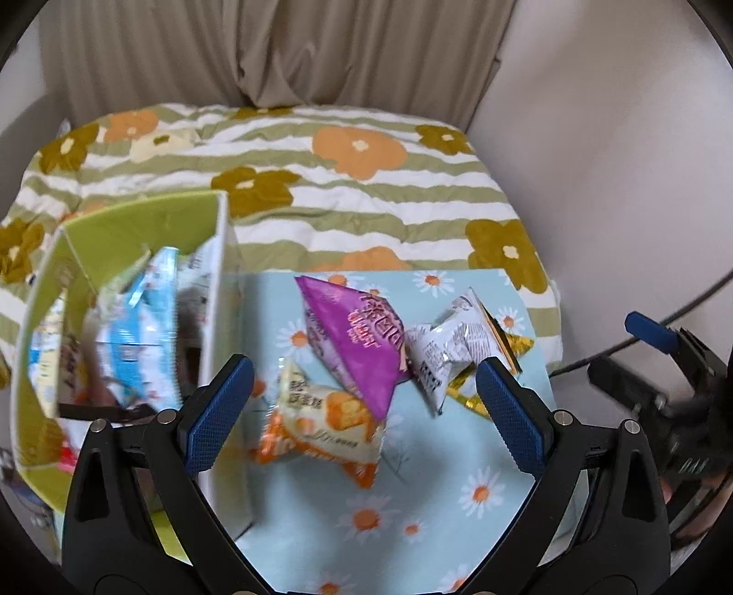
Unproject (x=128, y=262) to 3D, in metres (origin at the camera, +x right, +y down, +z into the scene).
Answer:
(-0.291, -0.024, 0.253)

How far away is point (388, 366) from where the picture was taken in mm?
233

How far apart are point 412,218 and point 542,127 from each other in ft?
1.95

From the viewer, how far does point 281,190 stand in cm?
65.6

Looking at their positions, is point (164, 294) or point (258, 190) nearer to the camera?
point (164, 294)

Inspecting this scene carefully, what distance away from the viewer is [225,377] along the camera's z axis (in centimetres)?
8.9

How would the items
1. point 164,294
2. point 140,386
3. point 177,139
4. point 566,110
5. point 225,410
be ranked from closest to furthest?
point 225,410 < point 140,386 < point 164,294 < point 566,110 < point 177,139

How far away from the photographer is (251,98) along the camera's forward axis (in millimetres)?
828

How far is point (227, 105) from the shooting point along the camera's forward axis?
0.88 meters

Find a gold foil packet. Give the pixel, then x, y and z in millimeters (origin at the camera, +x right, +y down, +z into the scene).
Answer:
(465,391), at (114, 125, 292)

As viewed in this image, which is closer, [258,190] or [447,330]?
[447,330]

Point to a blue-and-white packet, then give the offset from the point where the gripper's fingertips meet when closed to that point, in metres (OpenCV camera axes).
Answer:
(137, 330), offset (-0.167, 0.000, 0.022)

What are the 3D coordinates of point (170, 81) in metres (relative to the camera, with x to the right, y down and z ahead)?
(-0.799, -0.819, 0.710)

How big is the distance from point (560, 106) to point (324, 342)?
3.164ft

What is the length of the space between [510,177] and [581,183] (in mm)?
338

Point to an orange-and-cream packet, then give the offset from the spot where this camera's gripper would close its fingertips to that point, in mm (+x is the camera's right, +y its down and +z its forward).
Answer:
(316,420), offset (-42, 85, 89)

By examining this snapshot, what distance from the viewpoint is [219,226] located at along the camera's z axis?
213 millimetres

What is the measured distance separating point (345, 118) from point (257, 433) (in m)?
1.02

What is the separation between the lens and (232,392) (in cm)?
8.8

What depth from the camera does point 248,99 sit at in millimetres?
876

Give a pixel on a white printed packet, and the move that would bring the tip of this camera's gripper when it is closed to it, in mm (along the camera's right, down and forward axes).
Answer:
(444, 347), offset (73, 26, 120)
